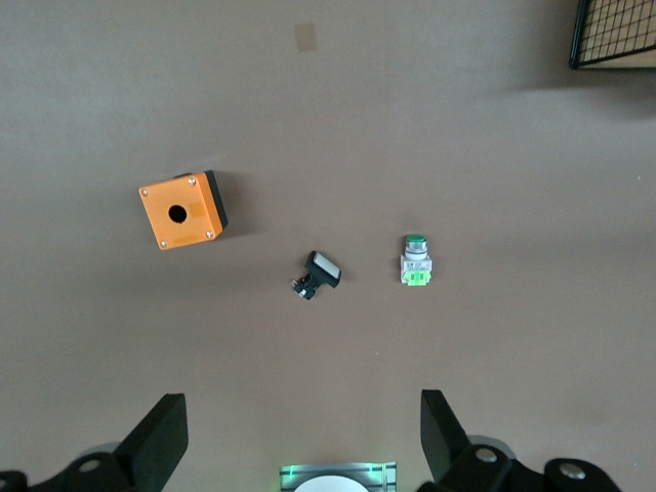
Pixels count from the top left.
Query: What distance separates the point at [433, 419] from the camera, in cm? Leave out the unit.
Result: 13.1
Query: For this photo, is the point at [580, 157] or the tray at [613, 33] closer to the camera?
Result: tray at [613, 33]
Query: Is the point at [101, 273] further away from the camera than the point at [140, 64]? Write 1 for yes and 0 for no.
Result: 1
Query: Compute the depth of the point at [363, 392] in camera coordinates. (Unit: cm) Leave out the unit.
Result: 61.3
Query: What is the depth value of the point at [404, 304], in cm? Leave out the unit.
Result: 56.4
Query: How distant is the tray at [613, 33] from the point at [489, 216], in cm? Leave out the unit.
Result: 22.8
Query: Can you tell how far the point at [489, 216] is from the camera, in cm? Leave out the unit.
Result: 52.3
